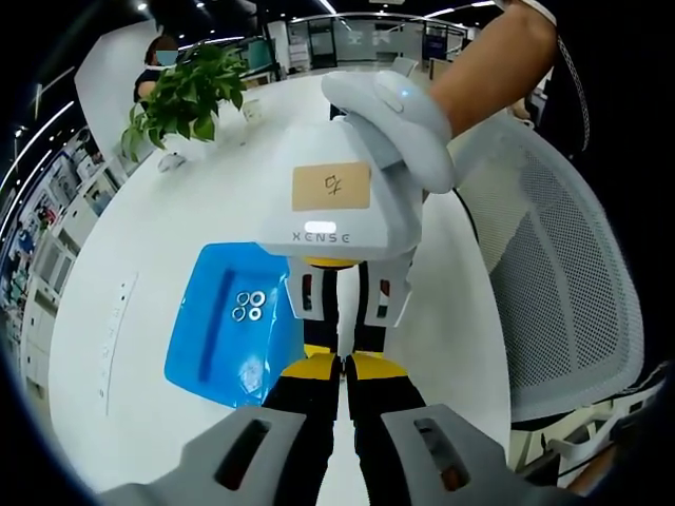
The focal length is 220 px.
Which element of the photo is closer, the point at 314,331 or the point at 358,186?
the point at 358,186

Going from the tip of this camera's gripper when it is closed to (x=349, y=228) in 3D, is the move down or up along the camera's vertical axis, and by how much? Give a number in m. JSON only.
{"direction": "up", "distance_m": 0.066}

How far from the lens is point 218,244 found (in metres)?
0.23

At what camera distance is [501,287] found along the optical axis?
28.2 centimetres

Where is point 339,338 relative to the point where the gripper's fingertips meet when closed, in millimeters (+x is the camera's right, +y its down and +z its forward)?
(-7, 28, 100)

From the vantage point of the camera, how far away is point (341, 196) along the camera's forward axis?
68 mm

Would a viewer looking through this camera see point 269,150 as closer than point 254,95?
Yes

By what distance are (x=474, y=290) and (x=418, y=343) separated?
9.7cm

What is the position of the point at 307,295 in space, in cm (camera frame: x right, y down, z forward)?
(-2.5, 3.0, 15.5)

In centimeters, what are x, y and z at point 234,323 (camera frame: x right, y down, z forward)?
(-12.5, 8.0, 22.9)

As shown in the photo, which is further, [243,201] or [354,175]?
[243,201]

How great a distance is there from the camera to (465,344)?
197mm

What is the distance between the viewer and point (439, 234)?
0.28 m

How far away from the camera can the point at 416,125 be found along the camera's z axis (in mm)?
58

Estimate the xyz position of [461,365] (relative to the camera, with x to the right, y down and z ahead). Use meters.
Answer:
(0.122, 0.114, 0.184)

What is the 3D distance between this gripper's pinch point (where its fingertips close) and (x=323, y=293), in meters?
0.05

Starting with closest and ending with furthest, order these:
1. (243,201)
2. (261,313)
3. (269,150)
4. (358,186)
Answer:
(358,186), (261,313), (243,201), (269,150)

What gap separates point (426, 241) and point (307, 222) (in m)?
0.24

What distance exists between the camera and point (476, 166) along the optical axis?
0.33 m

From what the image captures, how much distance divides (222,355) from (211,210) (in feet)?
0.90

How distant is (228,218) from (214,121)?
0.30 m

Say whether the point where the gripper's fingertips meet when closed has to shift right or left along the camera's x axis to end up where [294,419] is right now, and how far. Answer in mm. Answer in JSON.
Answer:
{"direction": "left", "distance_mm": 17}

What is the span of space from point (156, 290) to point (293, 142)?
0.35 metres

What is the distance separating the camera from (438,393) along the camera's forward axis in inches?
6.74

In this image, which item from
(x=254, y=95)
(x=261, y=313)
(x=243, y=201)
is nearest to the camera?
(x=261, y=313)

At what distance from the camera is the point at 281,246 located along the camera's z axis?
74 mm

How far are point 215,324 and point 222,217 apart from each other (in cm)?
19.6
